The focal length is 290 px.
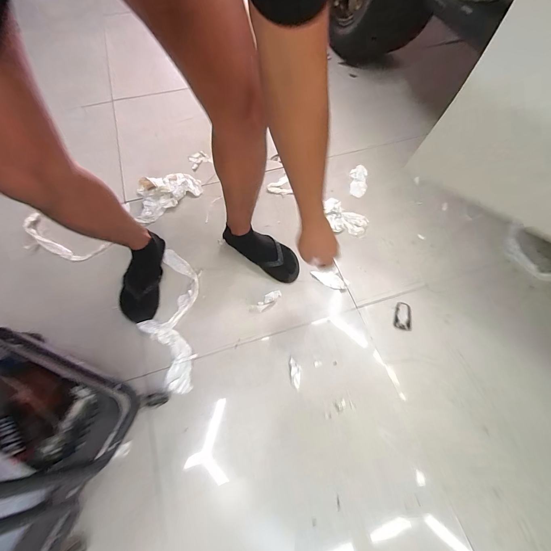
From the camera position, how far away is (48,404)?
0.54m

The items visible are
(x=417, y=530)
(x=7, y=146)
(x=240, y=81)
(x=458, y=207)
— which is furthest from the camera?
(x=458, y=207)

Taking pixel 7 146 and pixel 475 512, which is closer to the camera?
pixel 7 146

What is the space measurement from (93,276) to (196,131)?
0.73 meters

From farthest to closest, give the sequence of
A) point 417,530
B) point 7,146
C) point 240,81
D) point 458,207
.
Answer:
point 458,207 > point 417,530 > point 240,81 > point 7,146

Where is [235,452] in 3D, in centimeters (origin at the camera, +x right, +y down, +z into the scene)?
(-9.5, 42.2, 69.5)

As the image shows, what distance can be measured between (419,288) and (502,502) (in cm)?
53.3

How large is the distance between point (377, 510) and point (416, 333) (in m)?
0.43

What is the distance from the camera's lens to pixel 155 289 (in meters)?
0.84

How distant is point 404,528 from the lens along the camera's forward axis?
0.61 metres

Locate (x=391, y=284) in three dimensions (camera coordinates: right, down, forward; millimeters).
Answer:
(359, 27, 902)

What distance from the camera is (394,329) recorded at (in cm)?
81.8

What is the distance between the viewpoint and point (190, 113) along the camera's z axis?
1.26m

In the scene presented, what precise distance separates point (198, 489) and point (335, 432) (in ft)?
1.11

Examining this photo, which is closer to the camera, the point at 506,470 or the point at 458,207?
the point at 506,470

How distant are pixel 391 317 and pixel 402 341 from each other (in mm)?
71

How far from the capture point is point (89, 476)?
0.53 meters

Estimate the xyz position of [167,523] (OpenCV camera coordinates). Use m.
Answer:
(-0.235, 0.536, 0.630)

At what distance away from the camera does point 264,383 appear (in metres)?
0.75

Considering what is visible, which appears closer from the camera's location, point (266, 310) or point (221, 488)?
point (221, 488)

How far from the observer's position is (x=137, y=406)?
2.065ft

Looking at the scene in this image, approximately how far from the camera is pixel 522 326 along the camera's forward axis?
842 mm

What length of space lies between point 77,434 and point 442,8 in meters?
1.53
